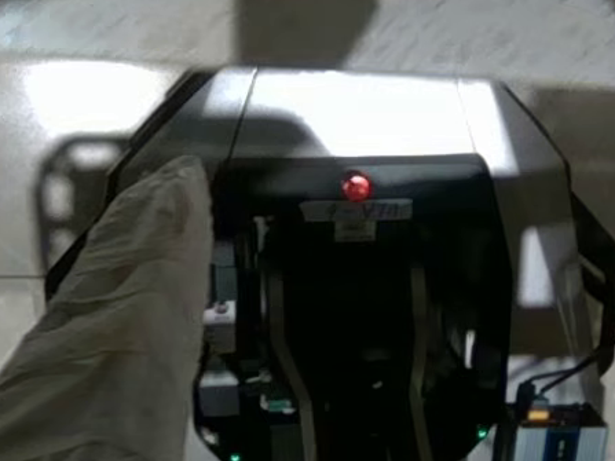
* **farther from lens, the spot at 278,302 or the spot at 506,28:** the spot at 278,302
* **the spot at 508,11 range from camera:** 9 in
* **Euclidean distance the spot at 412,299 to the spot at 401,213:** 4 in
